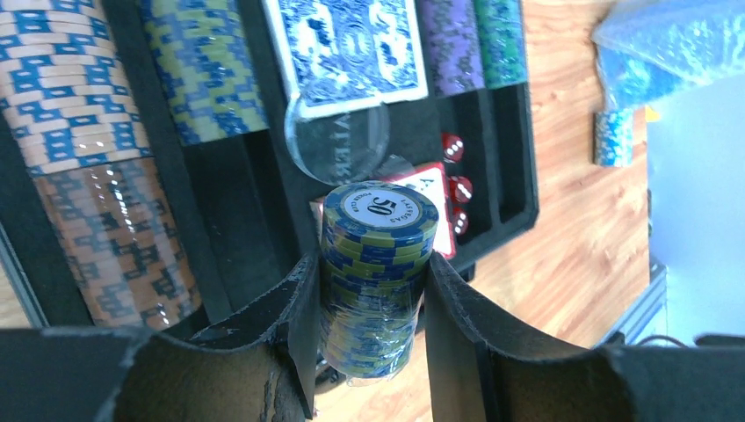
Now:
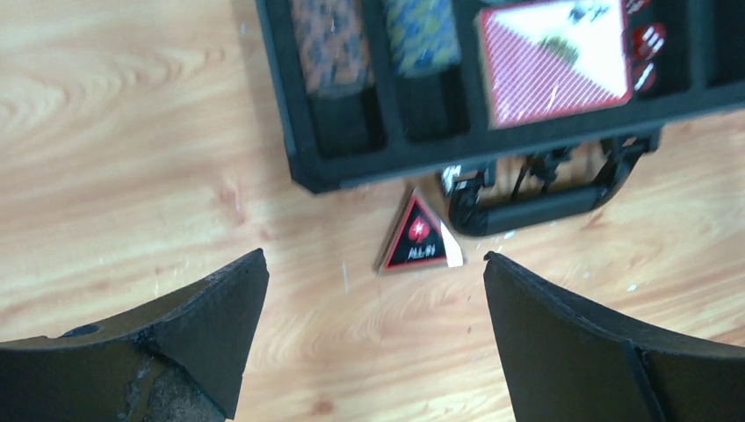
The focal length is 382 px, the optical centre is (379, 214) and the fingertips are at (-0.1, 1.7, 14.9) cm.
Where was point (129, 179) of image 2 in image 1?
out of view
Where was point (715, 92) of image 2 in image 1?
[508, 225]
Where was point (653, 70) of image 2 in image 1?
[465, 218]
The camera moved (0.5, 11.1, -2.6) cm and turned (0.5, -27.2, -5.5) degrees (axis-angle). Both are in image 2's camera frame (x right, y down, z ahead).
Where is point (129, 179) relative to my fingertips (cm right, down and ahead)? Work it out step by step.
In image 1: out of view, so can't triangulate
Depth ≈ 25.1 cm
Right of the camera ≈ -16.6 cm
Down from the camera ≈ -2.3 cm
From the fingertips = (right, down, depth) − fingertips = (-16.6, -2.3, 25.1) − (-0.1, 1.7, 14.9) = (-16.5, -4.0, 10.2) cm
Is that point where the fingertips would close? no
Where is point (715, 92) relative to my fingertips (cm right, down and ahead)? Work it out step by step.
In image 1: (508, 225)
Lens distortion: small
Without the rotation = (508, 225) rotated by (-0.5, 27.2, 5.5) degrees = (770, 261)
Disparity in y = 261 − 92 = 169 px
Pixels from centre = 261 − 214 = 47 px
Depth = (focal length × move down − pixels from centre × move ahead) ÷ disparity = (382 × 11.1 − 47 × (-2.6)) ÷ 169 = (4240.2 − (-122.2)) ÷ 169 = 4362.4 ÷ 169 = 25.8 cm
Right of the camera ≈ 23.1 cm
Down from the camera ≈ -8.4 cm
From the fingertips = (right, down, depth) − fingertips = (23.1, -8.4, 25.8) − (-0.1, 1.7, 14.9) = (23.2, -10.1, 10.9) cm
Is that point where the fingertips would close? no
